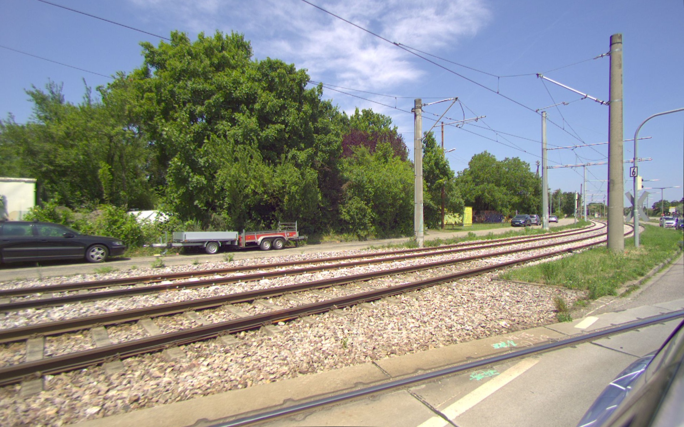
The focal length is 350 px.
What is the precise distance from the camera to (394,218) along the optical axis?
2709 centimetres

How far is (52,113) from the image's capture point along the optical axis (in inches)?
683

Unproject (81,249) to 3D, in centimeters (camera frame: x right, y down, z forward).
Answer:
(-865, 132, 1195)

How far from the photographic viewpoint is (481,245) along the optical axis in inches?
760

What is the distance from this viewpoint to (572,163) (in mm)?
31958

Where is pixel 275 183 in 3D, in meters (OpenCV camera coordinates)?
(-3.15, -1.27, 18.11)

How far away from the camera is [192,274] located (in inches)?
370

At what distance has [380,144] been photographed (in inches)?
1103

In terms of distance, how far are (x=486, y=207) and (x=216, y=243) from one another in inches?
2653

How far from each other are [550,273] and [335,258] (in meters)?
6.85

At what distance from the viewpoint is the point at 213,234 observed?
15.0 meters

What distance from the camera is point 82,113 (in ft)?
55.4

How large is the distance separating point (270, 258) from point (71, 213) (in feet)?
35.8

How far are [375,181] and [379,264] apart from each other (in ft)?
40.1

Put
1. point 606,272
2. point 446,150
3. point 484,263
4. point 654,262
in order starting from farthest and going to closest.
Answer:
point 446,150, point 484,263, point 654,262, point 606,272

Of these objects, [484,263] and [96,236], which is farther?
[96,236]

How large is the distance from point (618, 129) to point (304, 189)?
13843mm

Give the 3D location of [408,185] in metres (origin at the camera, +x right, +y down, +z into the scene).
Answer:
(5.40, -1.78, 27.05)

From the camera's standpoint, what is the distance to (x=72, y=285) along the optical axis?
25.3 ft

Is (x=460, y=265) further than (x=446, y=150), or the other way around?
(x=446, y=150)

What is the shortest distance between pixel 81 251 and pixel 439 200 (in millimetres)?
28529

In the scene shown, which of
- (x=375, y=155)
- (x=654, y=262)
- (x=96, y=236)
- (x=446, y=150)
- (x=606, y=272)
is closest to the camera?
(x=606, y=272)

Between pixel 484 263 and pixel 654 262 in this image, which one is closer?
pixel 654 262
